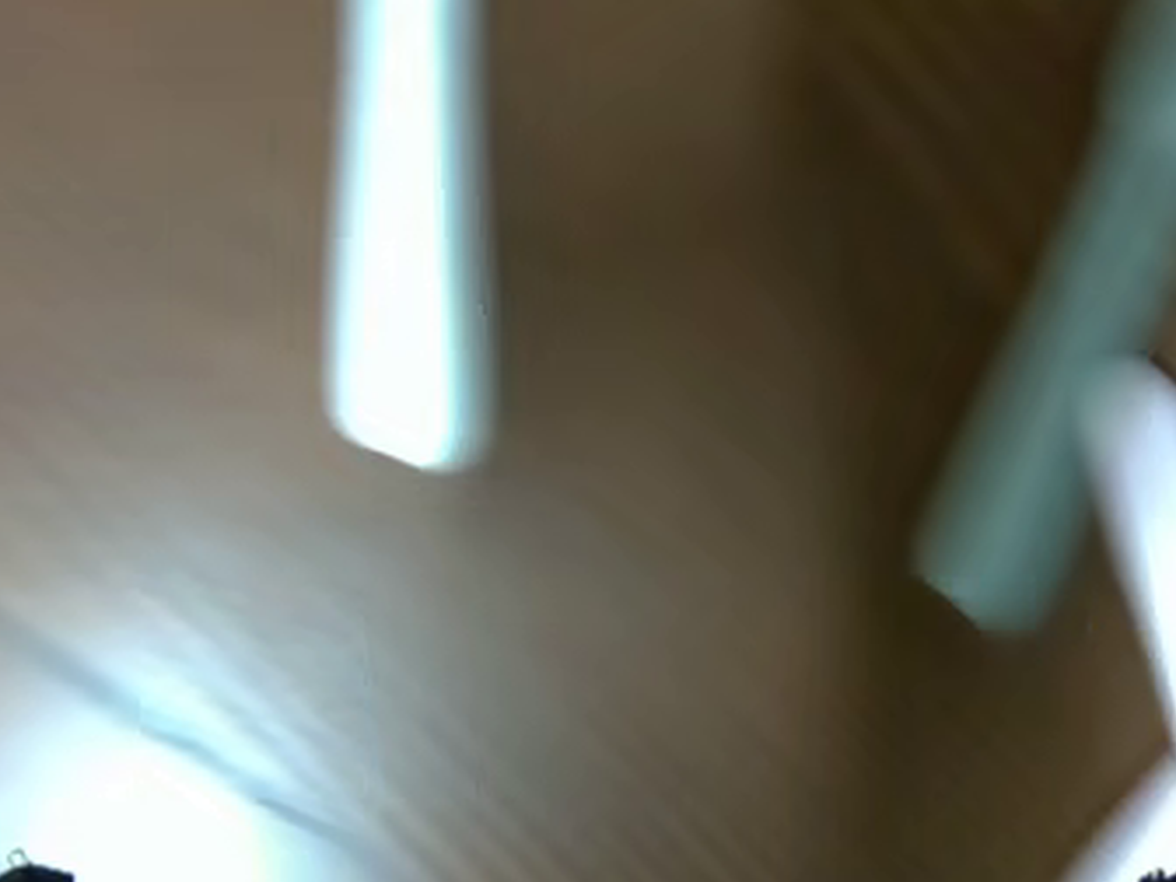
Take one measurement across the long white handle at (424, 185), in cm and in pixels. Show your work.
Physical span ~ 2.7 cm
Opposite edges: (337, 185), (477, 185)
Apparent span = 477 - 337 = 140 px
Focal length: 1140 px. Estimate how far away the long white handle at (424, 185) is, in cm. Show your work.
Depth = focal length * physical span / apparent span = 1140 * 2.7 / 140 = 22.0 cm
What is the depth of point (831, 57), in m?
0.232
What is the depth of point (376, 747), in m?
0.238
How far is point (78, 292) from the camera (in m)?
0.218
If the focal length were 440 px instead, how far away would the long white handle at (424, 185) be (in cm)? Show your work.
Depth = focal length * physical span / apparent span = 440 * 2.7 / 140 = 8.5 cm
